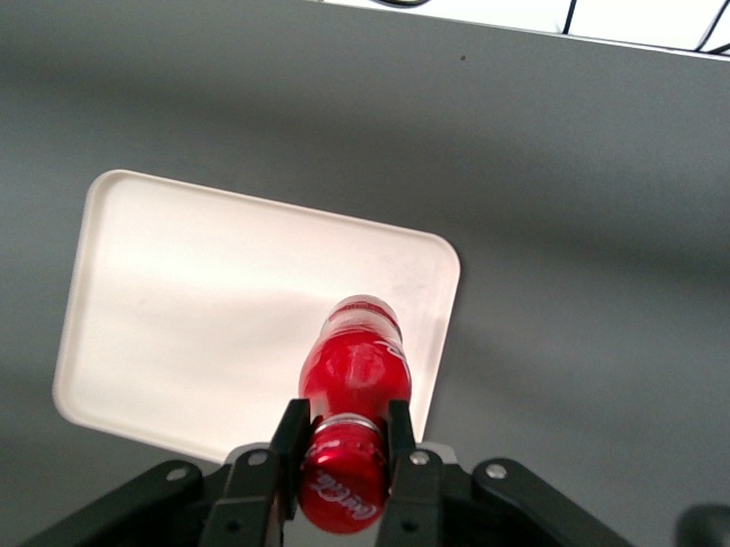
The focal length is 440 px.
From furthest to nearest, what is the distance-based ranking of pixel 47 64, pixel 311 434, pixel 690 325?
pixel 47 64
pixel 690 325
pixel 311 434

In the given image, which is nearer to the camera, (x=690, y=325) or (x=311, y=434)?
(x=311, y=434)

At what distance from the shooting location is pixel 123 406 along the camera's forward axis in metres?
0.445

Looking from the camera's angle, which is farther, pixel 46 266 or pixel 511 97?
pixel 46 266

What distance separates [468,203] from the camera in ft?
1.350

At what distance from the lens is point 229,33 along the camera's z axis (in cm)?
42.5

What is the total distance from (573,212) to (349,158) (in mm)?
214

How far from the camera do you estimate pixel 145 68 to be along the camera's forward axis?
1.419ft

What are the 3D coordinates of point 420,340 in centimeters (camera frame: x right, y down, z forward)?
(4.8, 6.3, 41.9)

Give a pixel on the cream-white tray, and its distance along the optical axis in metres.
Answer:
[181,308], 0.436 metres

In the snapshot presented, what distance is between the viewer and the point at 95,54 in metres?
0.436

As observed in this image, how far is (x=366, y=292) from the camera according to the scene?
1.384ft

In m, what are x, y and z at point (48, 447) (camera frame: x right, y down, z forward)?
(-0.335, 0.181, 0.453)

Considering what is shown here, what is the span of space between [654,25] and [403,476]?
0.476 meters

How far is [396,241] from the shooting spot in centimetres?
41.8

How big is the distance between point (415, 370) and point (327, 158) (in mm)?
220

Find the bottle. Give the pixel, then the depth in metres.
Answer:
(353, 369), 0.162 metres

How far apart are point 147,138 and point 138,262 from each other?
0.408ft

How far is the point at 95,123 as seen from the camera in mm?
438
